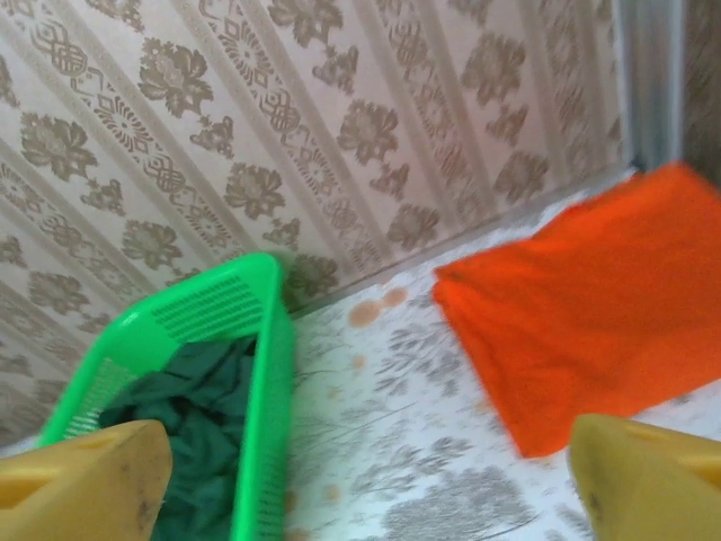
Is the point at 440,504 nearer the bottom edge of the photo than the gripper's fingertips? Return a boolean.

True.

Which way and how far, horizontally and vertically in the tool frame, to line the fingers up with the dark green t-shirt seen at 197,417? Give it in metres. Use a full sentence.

To center the dark green t-shirt seen at 197,417 on the tool axis, the gripper moves 0.169 metres left and 0.254 metres down.

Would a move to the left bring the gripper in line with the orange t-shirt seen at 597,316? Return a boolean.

false

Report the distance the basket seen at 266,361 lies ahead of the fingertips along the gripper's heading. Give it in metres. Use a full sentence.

The basket seen at 266,361 lies ahead of the gripper tips, along the gripper axis, by 0.239 metres.

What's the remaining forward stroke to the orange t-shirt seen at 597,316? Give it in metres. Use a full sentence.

The gripper's remaining advance to be level with the orange t-shirt seen at 597,316 is 0.238 metres.

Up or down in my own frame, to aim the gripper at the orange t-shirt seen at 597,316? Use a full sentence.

In gripper coordinates, the vertical direction toward the orange t-shirt seen at 597,316 is down.

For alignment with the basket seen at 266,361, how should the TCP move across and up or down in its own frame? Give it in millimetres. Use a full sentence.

In the tool frame, pointing the fingers straight at the basket seen at 266,361 calls for a shift of 82 millimetres left and 158 millimetres down.

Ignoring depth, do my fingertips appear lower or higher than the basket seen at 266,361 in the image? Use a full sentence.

The fingertips are lower in the image.

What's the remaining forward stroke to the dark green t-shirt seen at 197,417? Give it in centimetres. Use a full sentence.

The fingertips would draw level with the dark green t-shirt seen at 197,417 after a forward move of 27.4 centimetres.

